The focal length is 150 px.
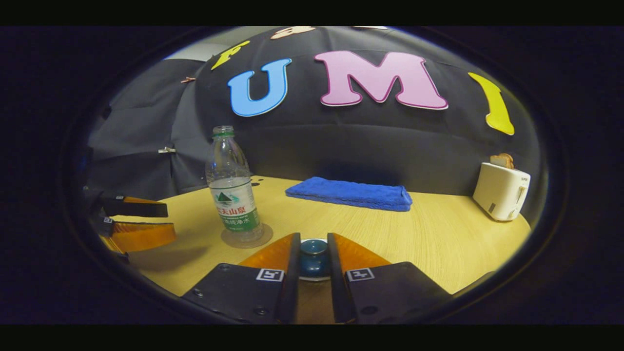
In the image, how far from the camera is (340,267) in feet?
0.266

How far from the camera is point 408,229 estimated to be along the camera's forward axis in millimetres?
223

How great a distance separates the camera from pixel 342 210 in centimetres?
32.8

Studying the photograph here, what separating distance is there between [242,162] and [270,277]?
16.5 centimetres

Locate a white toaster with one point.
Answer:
(501, 191)

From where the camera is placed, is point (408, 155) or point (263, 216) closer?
point (263, 216)

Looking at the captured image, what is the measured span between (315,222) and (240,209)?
5.92 inches

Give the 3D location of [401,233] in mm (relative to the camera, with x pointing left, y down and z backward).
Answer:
(-163, 95, -217)

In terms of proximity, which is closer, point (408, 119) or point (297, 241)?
point (297, 241)

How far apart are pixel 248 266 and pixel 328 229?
0.197 m

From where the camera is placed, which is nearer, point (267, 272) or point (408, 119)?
point (267, 272)

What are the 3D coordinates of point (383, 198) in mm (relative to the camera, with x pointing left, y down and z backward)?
(-176, 31, -336)

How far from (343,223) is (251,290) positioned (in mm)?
245

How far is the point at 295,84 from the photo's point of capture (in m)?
0.359

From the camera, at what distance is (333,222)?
0.927 ft

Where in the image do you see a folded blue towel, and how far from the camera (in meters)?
(351, 193), 0.380 meters

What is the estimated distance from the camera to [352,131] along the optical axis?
0.392 meters

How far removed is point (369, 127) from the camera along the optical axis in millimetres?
363

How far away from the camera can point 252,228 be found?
8.15 inches
